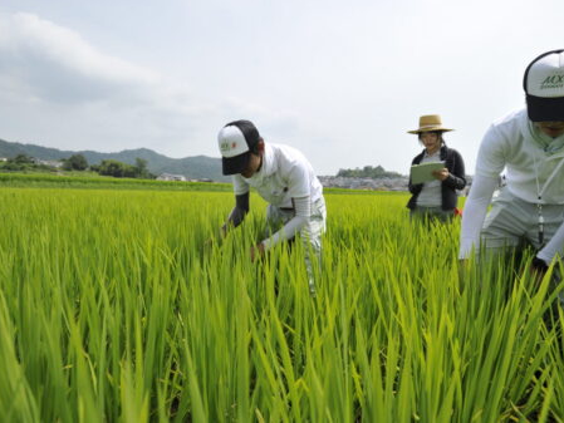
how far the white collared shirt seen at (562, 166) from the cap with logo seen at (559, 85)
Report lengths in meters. 0.38 m.
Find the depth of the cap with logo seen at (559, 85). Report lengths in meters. 1.17 m.
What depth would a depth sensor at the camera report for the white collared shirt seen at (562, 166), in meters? 1.43 m.
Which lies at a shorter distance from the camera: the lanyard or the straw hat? The lanyard.
